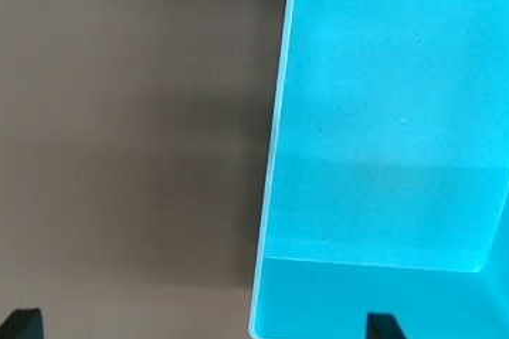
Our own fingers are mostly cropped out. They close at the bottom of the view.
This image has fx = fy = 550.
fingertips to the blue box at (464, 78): 0.369 m
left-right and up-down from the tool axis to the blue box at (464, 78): right by 0.197 m, then up by 0.065 m
